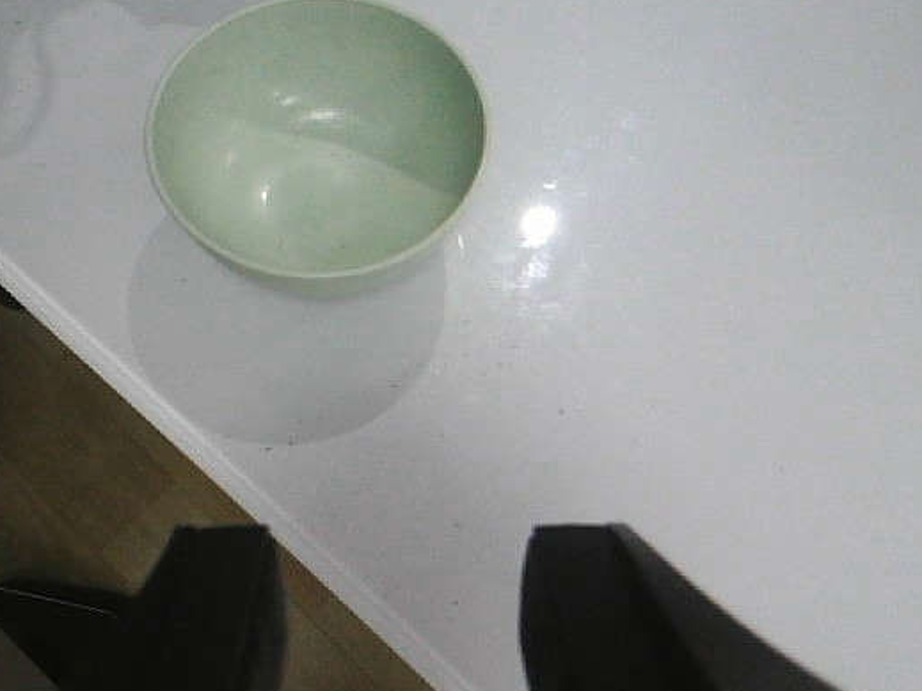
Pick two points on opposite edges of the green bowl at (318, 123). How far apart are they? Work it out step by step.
Physical size: about 13.3 cm
Edges: (148, 139), (484, 139)
Apparent size = 484 - 148 = 336 px
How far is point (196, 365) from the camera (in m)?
0.38
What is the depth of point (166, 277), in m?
0.39
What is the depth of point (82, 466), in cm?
116.4
